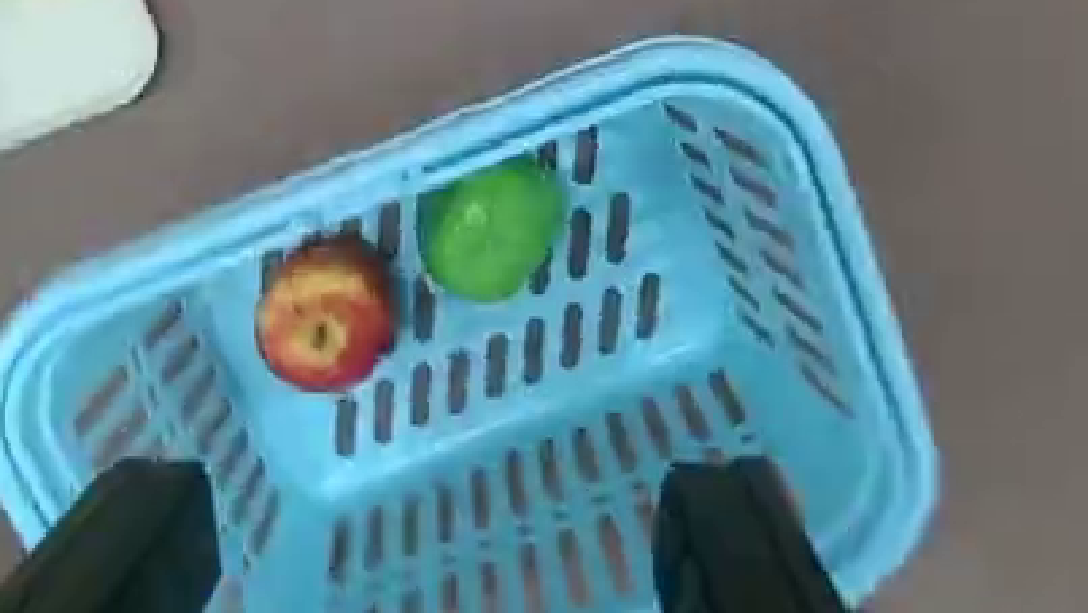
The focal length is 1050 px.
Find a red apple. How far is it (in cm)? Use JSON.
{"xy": [325, 317], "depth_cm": 48.7}
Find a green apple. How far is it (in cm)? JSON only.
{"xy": [490, 230], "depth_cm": 47.2}
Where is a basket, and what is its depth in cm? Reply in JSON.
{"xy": [867, 309], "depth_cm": 37.6}
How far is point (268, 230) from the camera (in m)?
0.357
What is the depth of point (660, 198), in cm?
54.4
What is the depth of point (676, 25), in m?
0.527
